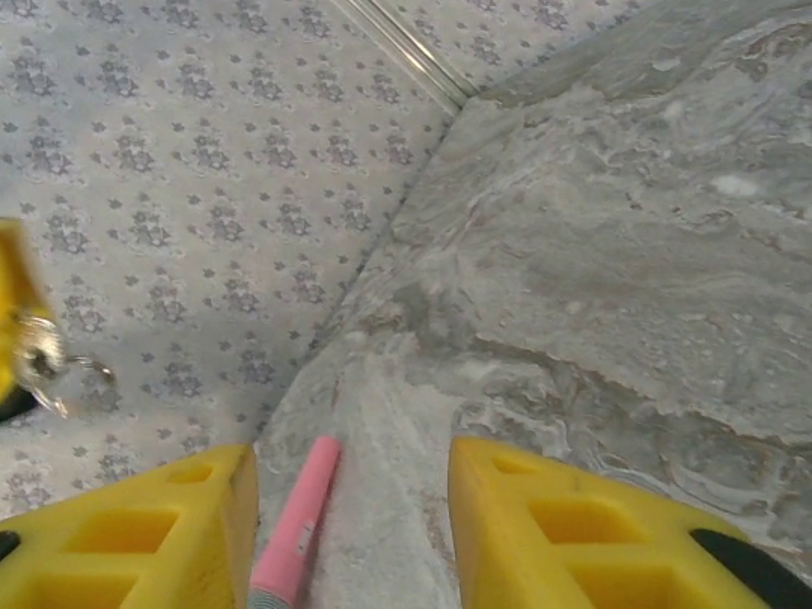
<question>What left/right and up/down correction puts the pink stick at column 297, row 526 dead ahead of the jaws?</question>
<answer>Left by 0.036 m / down by 0.293 m</answer>
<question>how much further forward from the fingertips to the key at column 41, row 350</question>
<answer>0.041 m</answer>
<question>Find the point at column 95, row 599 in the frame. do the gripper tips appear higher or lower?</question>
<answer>Higher</answer>
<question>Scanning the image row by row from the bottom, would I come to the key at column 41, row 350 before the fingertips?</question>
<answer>No</answer>
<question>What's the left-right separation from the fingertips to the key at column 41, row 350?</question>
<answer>Left by 0.070 m</answer>
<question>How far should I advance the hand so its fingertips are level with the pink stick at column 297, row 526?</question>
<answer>0.230 m</answer>
